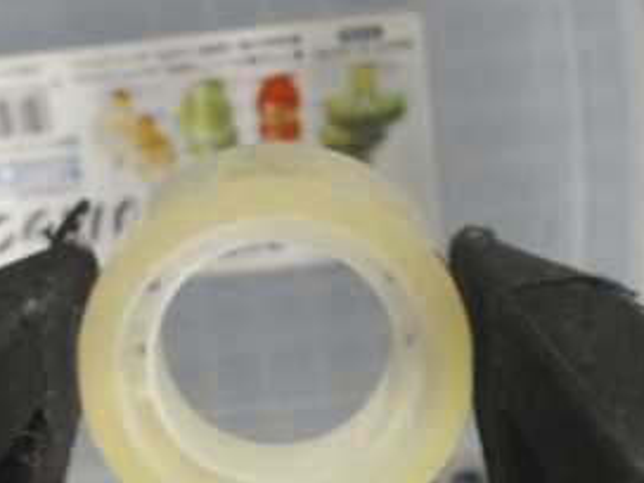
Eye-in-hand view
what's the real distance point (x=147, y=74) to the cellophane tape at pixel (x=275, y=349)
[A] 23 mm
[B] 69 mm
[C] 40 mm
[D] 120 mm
[B] 69 mm
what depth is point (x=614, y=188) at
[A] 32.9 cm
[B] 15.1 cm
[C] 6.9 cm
[A] 32.9 cm
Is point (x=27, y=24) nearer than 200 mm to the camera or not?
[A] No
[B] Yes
[A] No
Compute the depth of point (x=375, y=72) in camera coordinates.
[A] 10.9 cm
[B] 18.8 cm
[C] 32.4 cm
[C] 32.4 cm
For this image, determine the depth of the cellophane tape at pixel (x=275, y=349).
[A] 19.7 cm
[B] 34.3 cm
[B] 34.3 cm
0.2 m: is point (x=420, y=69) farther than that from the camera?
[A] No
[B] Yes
[B] Yes
